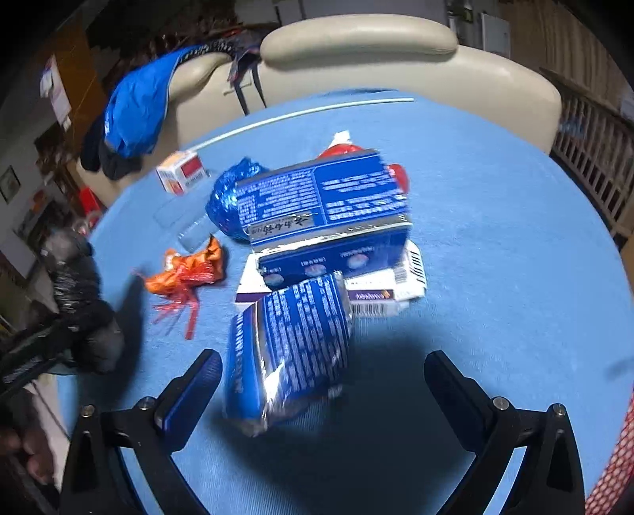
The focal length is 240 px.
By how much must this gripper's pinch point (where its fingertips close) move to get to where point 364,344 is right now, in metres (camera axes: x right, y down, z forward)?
(0.025, 0.002, 0.010)

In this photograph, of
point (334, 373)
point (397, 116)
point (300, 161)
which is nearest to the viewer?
point (334, 373)

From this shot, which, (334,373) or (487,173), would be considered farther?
(487,173)

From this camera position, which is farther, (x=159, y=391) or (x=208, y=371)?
(x=159, y=391)

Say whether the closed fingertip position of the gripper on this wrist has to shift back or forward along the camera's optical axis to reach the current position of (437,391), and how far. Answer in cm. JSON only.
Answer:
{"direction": "back", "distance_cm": 4.0}

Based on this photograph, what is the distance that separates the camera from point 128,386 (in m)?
0.14

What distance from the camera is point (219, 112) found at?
23.79 inches

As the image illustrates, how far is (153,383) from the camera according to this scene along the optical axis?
140 millimetres

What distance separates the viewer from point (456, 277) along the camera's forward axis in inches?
6.08

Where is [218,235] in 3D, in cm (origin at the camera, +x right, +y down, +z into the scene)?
(-9.9, -4.2, 22.1)

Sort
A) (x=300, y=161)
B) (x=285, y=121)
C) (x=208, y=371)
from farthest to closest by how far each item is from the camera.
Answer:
(x=285, y=121), (x=300, y=161), (x=208, y=371)

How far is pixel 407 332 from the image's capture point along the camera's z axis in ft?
0.46

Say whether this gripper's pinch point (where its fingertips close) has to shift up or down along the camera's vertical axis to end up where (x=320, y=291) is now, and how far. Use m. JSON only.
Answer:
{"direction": "up", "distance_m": 0.030}

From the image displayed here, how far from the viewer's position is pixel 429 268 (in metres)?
0.16

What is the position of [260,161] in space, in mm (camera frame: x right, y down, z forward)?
(-85, -166, 307)

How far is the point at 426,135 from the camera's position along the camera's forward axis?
29.8 centimetres

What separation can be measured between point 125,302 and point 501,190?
425 millimetres

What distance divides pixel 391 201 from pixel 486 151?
291 mm

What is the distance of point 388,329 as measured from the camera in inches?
5.62

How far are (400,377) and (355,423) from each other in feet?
0.12

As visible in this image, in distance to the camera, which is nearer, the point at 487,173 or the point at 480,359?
the point at 480,359

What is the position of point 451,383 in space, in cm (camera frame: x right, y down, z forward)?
(5.0, 4.0, 7.8)

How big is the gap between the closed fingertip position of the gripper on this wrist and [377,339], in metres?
0.04

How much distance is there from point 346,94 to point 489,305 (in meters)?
0.59

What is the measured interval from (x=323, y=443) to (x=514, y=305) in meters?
0.15

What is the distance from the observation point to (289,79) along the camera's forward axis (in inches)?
19.61

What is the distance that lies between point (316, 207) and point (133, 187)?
513 mm
